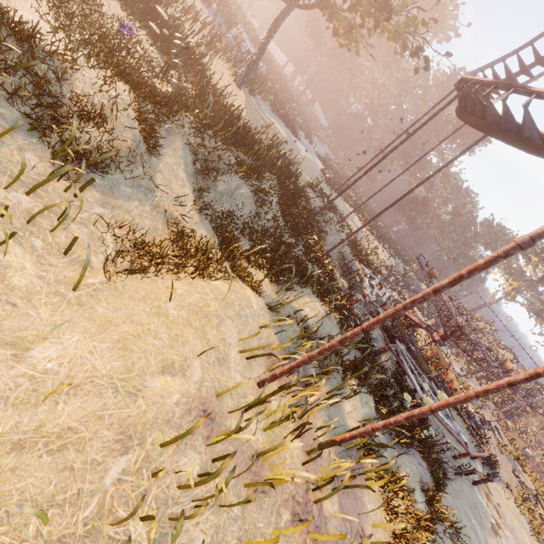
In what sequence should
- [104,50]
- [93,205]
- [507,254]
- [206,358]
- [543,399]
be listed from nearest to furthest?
[507,254]
[206,358]
[93,205]
[104,50]
[543,399]

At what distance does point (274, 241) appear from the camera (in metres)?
12.8

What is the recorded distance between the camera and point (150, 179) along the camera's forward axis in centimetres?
760

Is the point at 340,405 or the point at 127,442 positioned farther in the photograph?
the point at 340,405

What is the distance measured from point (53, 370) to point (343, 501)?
22.1ft

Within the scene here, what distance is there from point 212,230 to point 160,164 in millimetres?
2616

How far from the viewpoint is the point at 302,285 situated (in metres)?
11.7

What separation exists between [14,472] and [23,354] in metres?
1.37

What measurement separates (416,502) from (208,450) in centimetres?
801

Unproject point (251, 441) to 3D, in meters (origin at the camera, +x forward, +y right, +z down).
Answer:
(4.96, -0.38, 3.09)

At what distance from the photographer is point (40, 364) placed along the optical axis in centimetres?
359

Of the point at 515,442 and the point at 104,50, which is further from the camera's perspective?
the point at 515,442

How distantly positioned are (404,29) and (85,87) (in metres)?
20.1

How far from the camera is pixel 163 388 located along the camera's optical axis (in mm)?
4211

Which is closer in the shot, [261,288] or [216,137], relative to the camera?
[261,288]

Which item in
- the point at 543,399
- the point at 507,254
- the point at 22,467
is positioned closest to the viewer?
the point at 22,467

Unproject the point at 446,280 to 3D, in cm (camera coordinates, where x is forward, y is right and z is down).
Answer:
(429, 276, 13)

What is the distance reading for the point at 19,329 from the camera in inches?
148

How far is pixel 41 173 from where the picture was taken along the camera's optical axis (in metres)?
5.23

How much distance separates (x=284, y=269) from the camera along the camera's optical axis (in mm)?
11633

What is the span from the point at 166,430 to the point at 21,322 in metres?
2.55

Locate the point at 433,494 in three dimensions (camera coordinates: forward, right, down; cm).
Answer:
(891, 528, 728)

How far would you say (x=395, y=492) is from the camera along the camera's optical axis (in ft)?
25.5
